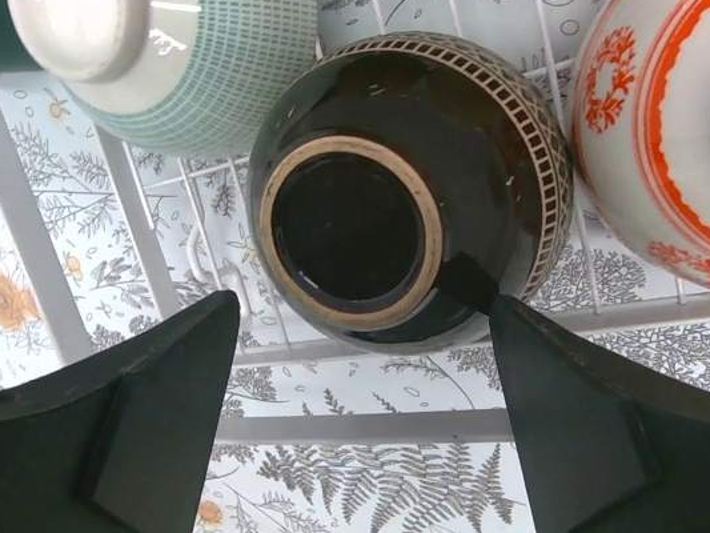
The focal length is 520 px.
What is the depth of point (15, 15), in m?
0.161
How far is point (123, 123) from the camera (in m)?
0.183
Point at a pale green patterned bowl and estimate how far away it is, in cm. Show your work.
Pixel: (173, 24)
Edge pixels: (20, 37), (315, 37)
Span in the image = 315 - 20 = 295 px
Actual span ≈ 9.4 cm
Distance = focal length × actual span / span in the image = 520 × 9.4 / 295 = 16.6 cm
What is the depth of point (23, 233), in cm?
18.9
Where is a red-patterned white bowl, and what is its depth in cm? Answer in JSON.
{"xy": [689, 99], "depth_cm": 11.6}
